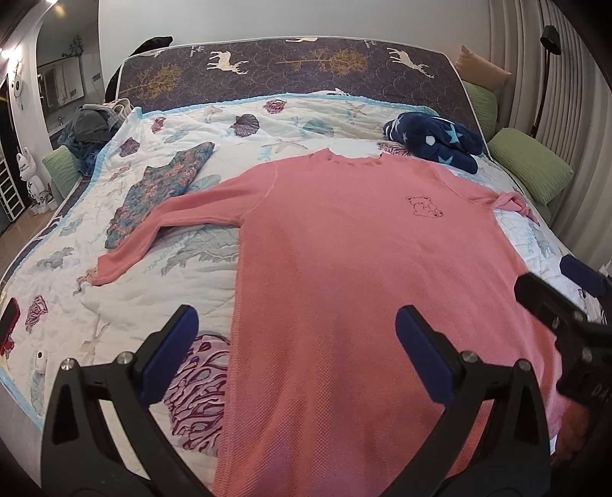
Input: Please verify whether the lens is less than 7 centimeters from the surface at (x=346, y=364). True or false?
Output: false
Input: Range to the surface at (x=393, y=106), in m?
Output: ~0.822 meters
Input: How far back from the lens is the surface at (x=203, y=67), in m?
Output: ~0.899 meters
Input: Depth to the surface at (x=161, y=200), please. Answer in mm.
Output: ~395 millimeters
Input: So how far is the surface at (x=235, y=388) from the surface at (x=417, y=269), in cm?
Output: ~19.9 centimeters
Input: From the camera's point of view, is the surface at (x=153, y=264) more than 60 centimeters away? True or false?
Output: false
